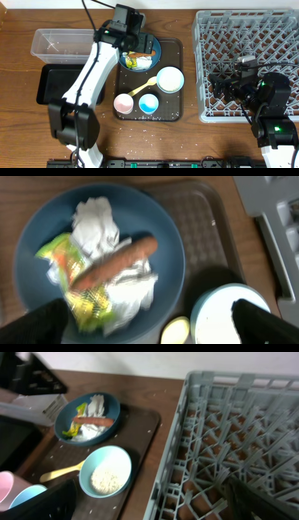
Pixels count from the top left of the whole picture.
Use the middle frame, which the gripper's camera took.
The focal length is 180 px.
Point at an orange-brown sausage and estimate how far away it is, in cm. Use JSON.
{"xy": [115, 262], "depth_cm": 23.1}
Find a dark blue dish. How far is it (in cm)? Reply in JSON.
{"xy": [162, 228], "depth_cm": 24.6}
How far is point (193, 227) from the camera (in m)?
0.296
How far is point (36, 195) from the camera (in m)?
0.260
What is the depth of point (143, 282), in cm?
24.1
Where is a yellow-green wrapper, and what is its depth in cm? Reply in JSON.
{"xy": [81, 305], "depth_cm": 22.5}
